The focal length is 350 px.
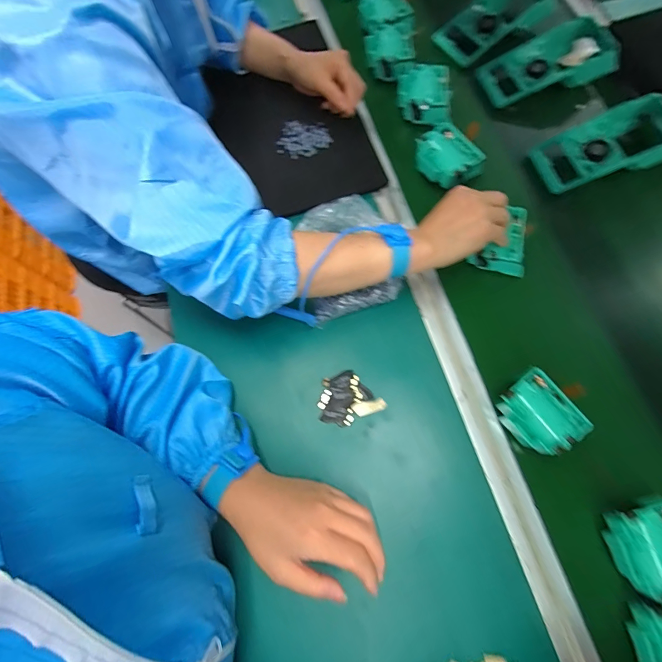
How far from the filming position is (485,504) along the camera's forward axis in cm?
36.5

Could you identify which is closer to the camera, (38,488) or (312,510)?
(38,488)

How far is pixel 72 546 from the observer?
0.200m

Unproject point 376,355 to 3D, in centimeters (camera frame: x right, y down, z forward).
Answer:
(5.4, 2.9, 41.8)

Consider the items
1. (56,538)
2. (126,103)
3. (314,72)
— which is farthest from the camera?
(314,72)

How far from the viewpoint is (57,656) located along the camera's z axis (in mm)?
159

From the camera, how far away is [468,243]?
37.4 centimetres

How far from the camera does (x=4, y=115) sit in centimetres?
26.8

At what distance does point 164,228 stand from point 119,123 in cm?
7.8

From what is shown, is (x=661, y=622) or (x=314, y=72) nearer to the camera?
(x=661, y=622)

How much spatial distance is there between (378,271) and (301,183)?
0.216 metres

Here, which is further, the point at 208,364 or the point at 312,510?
the point at 208,364

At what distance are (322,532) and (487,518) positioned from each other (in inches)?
7.09

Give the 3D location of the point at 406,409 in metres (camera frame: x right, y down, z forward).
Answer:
(0.084, 0.088, 0.394)

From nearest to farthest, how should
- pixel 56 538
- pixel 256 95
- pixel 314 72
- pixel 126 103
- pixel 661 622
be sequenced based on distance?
pixel 56 538 < pixel 126 103 < pixel 661 622 < pixel 314 72 < pixel 256 95

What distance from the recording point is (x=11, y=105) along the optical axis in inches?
10.34

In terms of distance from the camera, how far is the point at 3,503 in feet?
0.604

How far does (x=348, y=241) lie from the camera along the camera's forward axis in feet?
1.106

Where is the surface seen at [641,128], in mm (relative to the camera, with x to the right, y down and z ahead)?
(458, -299, 520)

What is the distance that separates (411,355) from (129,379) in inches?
11.86

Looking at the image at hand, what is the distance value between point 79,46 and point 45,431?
0.262 m

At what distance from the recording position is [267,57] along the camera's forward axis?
505 millimetres

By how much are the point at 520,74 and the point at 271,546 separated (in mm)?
723
